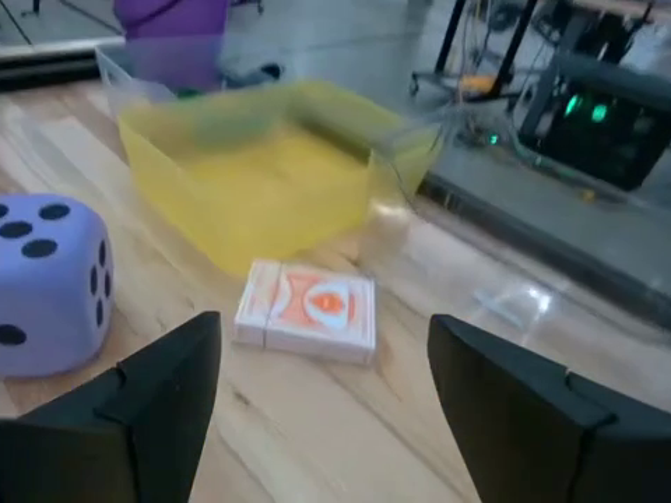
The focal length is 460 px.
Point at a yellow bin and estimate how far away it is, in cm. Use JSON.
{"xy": [253, 158], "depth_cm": 50.0}
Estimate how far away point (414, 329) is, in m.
0.328
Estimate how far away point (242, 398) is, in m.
0.268
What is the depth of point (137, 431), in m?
0.061
